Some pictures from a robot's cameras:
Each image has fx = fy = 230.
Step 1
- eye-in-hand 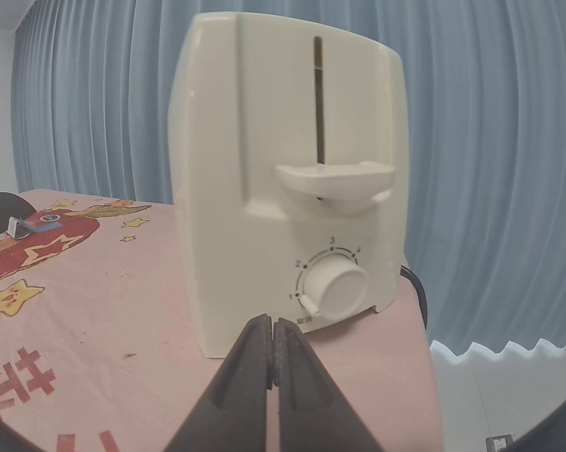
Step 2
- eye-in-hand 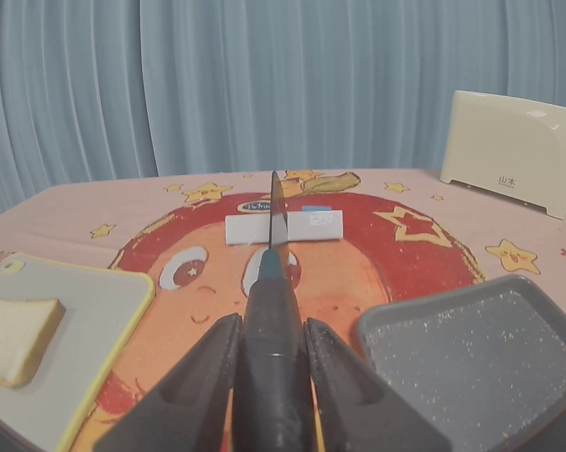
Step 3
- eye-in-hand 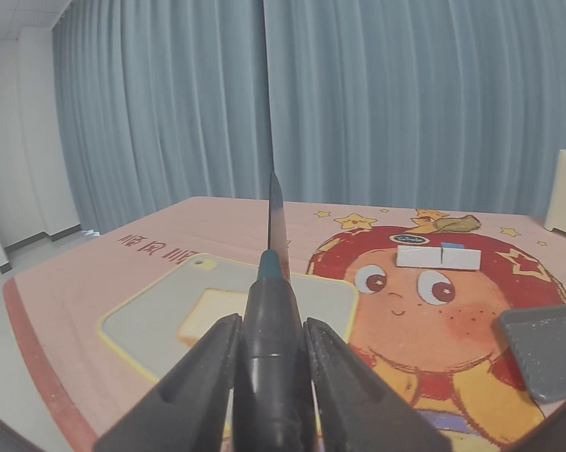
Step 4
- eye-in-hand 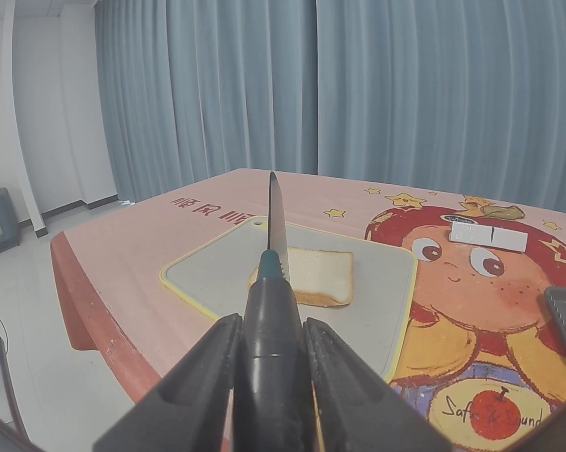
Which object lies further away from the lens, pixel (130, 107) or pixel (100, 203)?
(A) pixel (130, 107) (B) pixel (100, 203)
B

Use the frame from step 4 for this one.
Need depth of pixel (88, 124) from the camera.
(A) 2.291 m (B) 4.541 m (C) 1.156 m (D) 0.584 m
A

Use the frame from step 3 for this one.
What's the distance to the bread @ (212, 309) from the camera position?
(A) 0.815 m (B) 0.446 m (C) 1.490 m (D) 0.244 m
D

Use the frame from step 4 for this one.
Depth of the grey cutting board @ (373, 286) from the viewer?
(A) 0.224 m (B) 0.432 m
A

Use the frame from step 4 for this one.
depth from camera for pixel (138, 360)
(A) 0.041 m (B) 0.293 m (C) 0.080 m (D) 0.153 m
D

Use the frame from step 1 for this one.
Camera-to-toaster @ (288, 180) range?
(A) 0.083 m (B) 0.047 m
A

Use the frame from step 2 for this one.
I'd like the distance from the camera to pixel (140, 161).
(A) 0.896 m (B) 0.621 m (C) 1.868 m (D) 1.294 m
A

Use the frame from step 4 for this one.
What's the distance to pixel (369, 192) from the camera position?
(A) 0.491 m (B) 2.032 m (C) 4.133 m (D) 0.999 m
A

